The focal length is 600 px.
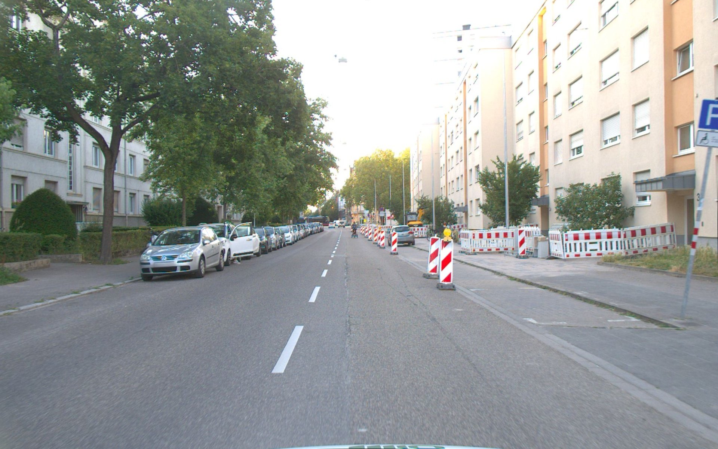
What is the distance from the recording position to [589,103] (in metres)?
31.3

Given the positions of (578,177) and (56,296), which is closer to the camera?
(56,296)

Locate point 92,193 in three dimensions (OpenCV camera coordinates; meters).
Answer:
(-18.89, -1.80, 41.95)

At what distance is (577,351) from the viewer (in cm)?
745

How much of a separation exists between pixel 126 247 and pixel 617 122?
943 inches

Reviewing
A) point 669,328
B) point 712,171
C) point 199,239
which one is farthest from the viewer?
point 712,171

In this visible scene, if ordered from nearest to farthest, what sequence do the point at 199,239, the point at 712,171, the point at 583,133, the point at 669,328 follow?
the point at 669,328, the point at 199,239, the point at 712,171, the point at 583,133

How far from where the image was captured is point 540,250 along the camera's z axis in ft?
84.7

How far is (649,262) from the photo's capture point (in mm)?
18153

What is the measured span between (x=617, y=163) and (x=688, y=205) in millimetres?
5407

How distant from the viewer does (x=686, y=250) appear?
1869 cm

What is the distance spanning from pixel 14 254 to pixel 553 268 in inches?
680

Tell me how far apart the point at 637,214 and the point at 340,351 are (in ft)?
71.6

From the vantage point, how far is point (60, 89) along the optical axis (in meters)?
20.6

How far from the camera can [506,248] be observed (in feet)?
97.2

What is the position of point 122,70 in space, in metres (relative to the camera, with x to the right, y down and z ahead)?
(-7.13, -4.21, 17.79)

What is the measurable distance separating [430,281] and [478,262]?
698 centimetres

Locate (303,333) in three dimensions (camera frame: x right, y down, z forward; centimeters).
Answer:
(-89, 154, 868)

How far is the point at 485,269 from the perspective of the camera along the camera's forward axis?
67.7 ft

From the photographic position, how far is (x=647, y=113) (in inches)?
978

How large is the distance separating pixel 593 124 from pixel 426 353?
26590 mm

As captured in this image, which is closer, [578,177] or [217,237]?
[217,237]

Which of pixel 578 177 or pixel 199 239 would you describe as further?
pixel 578 177
